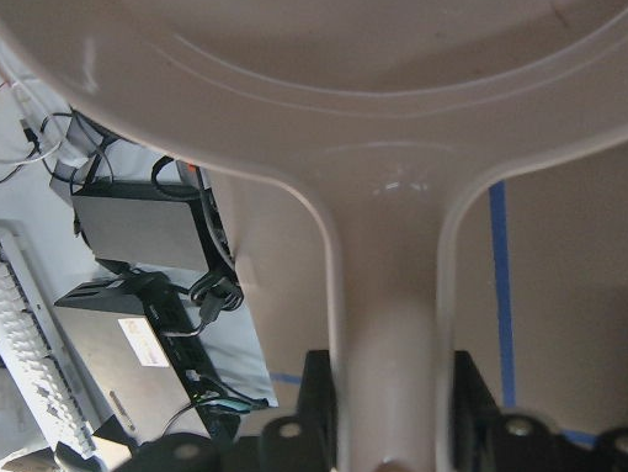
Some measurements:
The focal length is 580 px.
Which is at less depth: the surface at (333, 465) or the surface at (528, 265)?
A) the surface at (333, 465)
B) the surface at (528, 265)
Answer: A
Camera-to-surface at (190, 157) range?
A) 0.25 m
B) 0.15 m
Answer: B
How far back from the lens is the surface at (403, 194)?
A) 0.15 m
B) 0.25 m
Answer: A
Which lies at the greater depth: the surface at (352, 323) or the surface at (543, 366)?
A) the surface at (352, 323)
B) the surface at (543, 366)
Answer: B
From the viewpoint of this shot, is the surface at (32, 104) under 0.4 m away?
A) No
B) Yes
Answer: A
